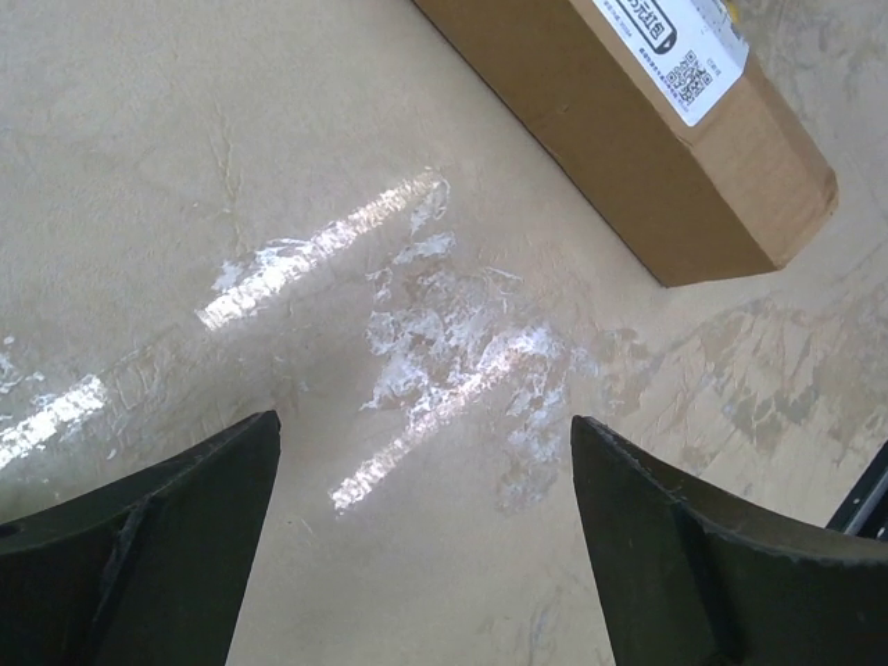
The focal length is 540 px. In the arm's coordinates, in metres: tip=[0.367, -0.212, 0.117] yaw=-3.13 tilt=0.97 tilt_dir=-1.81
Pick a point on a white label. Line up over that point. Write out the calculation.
White label: at (686, 42)
Going straight down, the gripper lands at: (351, 408)
Gap right in the picture ≈ 0.117 m
Gap up in the picture ≈ 0.152 m
Picture right, in the arm's axes = (cos(yaw), sin(yaw)) = (cos(-3.13), sin(-3.13)) = (-1.000, -0.012)
Picture up, in the arm's axes = (-sin(yaw), cos(yaw)) = (0.012, -1.000)
Move = gap right * picture right + gap up * picture up = 0.117 * (-1.000, -0.012) + 0.152 * (0.012, -1.000) = (-0.115, -0.153) m
Goal = tip + move = (0.367, -0.212) + (-0.115, -0.153) = (0.252, -0.365) m
Length of the move = sqrt((-0.115)^2 + (-0.153)^2) = 0.191 m
Lined up already (within 0.02 m)? 0.191 >= 0.02, so no
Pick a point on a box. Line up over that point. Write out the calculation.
Box: at (652, 103)
Going straight down, the gripper lands at: (351, 408)
Gap right in the picture ≈ 0.105 m
Gap up in the picture ≈ 0.127 m
Picture right, in the arm's axes = (cos(yaw), sin(yaw)) = (cos(-3.13), sin(-3.13)) = (-1.000, -0.012)
Picture up, in the arm's axes = (-sin(yaw), cos(yaw)) = (0.012, -1.000)
Move = gap right * picture right + gap up * picture up = 0.105 * (-1.000, -0.012) + 0.127 * (0.012, -1.000) = (-0.103, -0.128) m
Goal = tip + move = (0.367, -0.212) + (-0.103, -0.128) = (0.264, -0.340) m
Length of the move = sqrt((-0.103)^2 + (-0.128)^2) = 0.164 m
Lined up already (within 0.02 m)? 0.164 >= 0.02, so no
